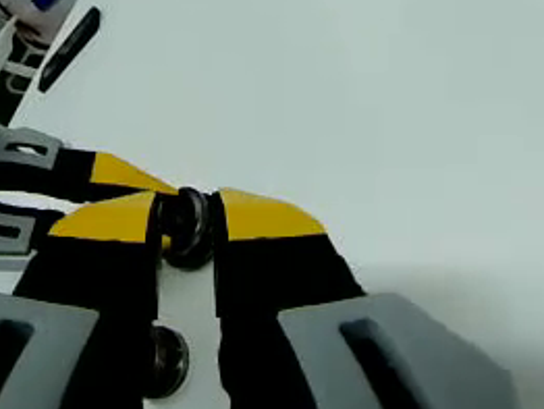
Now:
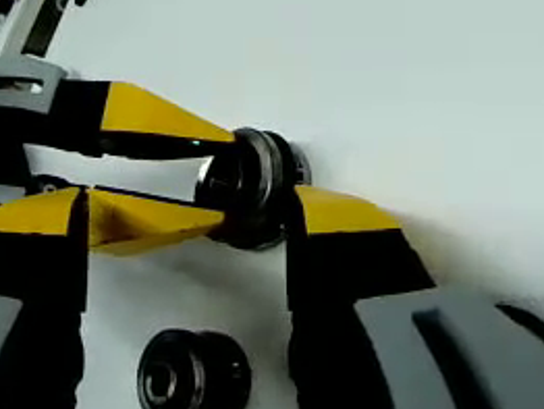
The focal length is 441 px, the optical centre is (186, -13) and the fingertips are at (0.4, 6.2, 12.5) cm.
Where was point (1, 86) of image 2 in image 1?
[12, 148]
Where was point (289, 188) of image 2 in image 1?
[217, 218]
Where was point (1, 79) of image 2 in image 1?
[13, 144]
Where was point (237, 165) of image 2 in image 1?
[181, 211]
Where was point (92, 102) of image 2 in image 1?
[83, 164]
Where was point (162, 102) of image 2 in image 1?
[135, 167]
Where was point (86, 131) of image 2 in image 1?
[76, 184]
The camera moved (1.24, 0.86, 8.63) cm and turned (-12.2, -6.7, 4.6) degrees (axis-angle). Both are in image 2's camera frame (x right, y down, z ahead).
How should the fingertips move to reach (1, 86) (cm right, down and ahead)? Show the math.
Match in image 1: (12, 148)
Lens distortion: significant, but it mostly cancels in the depth
Corrected for the turn = (12, 148) rotated by (12.2, 6.7, -4.6) degrees = (85, 54)
Parallax in x = 85 - 1 = 84 px
Pixels from centre = 85 - 186 = -101 px
Depth = (focal length * move right - pixels from centre * move ahead) / parallax = (441 * 1.24 - (-101) * 8.63) / 84 = (546.84 - (-871.63)) / 84 = 1418.47 / 84 = 16.9 cm
Right of the camera ~ -7.7 cm
Down from the camera ~ 4.1 cm
Offset = (right, down, depth) - fingertips = (-7.7, 4.1, 16.9) - (0.4, 6.2, 12.5) = (-8.1, -2.1, 4.4) cm
Between the fingers? no
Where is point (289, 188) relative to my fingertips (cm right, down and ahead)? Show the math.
Match in image 1: (217, 218)
Lens distortion: too large to triangulate
Depth by eye ~ 12.4 cm
Right of the camera ~ 3.2 cm
Down from the camera ~ 6.2 cm
Offset = (right, down, depth) - fingertips = (3.2, 6.2, 12.4) - (0.4, 6.2, 12.5) = (2.8, 0.0, -0.1) cm
Between the fingers? maybe
